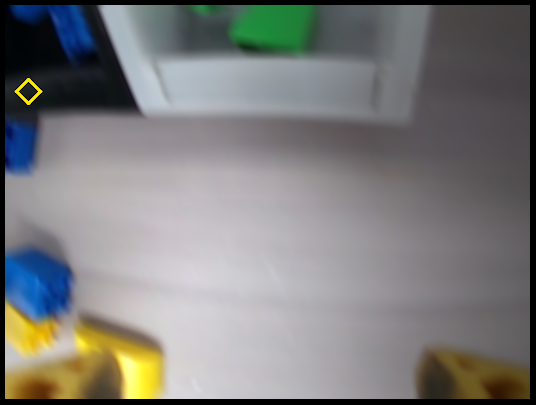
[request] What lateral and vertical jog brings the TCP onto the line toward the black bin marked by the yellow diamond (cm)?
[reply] left 13.7, then up 5.0
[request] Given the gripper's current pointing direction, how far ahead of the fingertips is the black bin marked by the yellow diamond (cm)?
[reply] 12.0
